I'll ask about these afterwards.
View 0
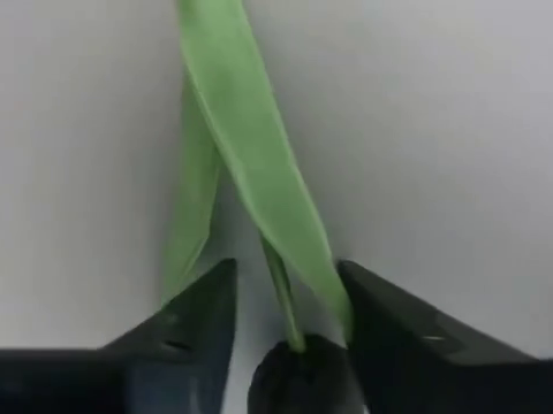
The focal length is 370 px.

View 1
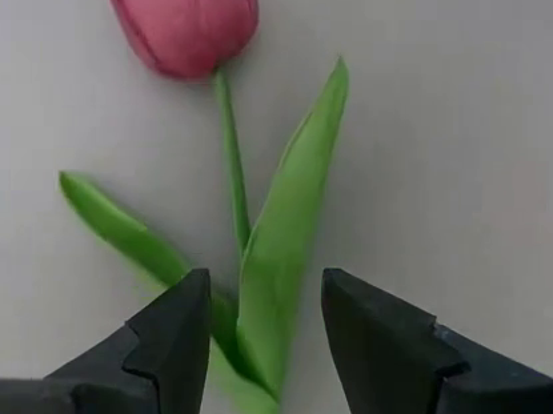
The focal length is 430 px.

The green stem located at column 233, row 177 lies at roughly 12.8 cm from the camera.
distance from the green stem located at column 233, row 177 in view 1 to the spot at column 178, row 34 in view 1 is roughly 4.3 cm
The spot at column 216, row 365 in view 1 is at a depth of 12.6 cm.
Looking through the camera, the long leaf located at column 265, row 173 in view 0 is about 8.5 cm away.
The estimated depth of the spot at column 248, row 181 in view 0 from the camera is 8.5 cm.
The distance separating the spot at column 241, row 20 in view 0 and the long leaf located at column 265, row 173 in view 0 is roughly 3.4 cm.
